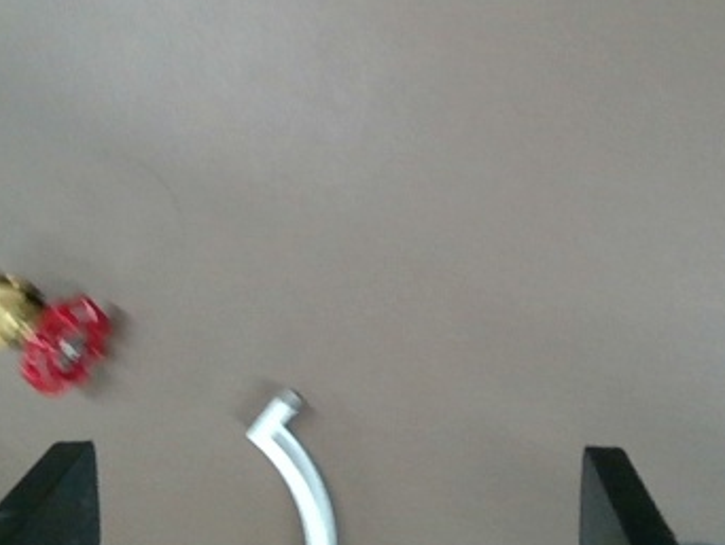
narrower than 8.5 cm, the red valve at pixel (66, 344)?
yes
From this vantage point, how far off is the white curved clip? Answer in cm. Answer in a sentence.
The picture puts the white curved clip at a depth of 41.8 cm.
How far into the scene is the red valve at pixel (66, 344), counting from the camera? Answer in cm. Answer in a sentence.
The red valve at pixel (66, 344) sits 41.3 cm from the camera.
